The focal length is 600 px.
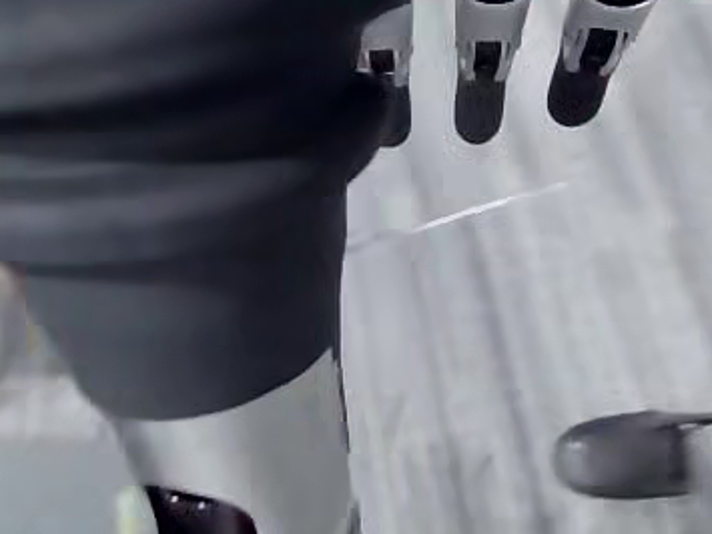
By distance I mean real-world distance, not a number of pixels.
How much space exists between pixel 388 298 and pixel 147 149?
0.60 meters

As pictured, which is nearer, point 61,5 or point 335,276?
point 61,5

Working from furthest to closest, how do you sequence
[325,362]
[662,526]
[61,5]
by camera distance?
[662,526], [325,362], [61,5]

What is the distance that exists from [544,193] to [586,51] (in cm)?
47.9

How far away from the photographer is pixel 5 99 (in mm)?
47

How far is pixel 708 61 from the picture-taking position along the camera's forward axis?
56.5 cm

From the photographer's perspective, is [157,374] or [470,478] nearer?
[157,374]

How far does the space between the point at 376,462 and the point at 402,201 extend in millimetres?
275

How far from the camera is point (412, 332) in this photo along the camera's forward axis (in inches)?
24.58

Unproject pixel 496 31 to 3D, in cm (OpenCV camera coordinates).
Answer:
(3.5, -5.9, 15.0)

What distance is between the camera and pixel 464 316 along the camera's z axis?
606mm

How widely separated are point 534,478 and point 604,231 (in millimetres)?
238

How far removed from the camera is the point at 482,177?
0.64m

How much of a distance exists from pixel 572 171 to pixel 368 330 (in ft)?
0.87

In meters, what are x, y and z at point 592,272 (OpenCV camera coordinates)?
(0.225, 0.005, 0.563)

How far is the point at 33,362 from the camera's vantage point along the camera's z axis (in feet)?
2.71

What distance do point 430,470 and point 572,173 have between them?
0.32 meters

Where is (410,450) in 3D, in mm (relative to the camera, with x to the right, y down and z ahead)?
(53, 179, 593)

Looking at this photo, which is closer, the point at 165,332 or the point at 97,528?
the point at 165,332

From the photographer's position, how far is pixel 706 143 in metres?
0.55

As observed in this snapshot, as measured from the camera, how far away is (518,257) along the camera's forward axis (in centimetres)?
59.7

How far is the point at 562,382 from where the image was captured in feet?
1.80

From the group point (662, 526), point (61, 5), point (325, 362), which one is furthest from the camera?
point (662, 526)
